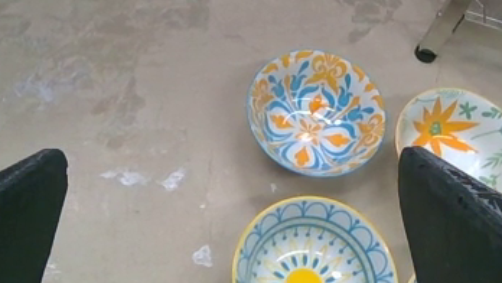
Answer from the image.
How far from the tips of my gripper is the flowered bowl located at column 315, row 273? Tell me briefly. 33.0 cm from the fingertips.
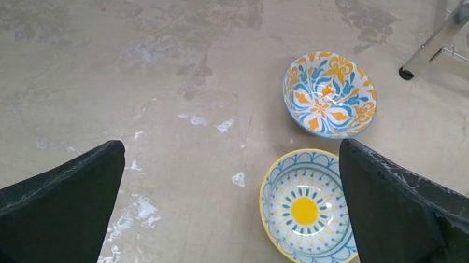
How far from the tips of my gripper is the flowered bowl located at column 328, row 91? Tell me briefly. 36.9 cm from the fingertips.
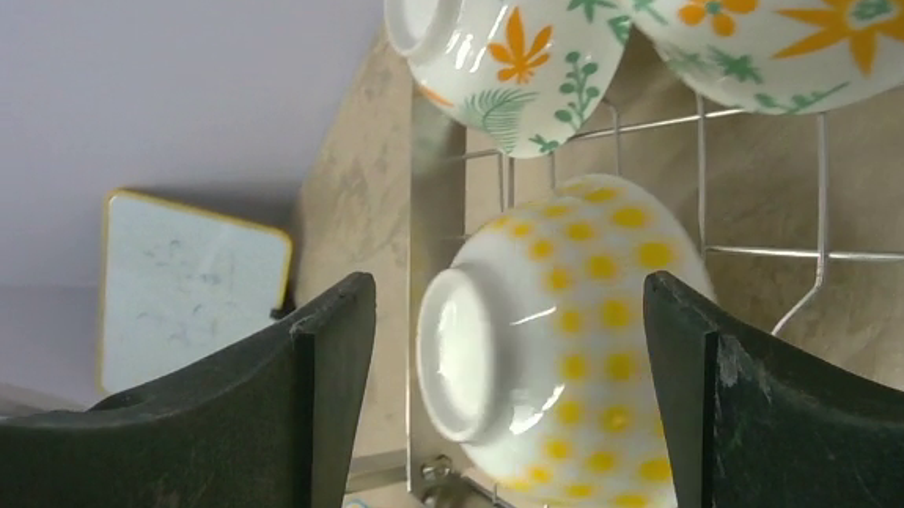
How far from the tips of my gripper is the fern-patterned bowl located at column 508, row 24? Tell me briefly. 9.9 cm from the fingertips.
